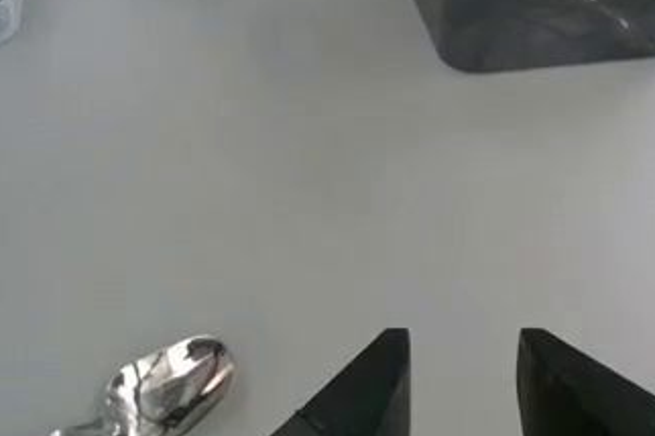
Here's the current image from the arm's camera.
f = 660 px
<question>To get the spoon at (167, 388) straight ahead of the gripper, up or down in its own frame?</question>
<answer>down</answer>
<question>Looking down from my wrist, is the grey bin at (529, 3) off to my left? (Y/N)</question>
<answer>N</answer>
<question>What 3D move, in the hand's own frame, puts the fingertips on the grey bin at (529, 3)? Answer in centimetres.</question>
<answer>5.6 centimetres to the right / 5.4 centimetres up / 31.4 centimetres forward</answer>
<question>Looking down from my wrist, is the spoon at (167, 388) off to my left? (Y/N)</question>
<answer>Y</answer>
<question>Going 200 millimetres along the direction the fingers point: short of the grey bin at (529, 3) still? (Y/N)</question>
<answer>Y</answer>
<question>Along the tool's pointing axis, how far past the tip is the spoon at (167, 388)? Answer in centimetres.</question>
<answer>13.8 centimetres</answer>
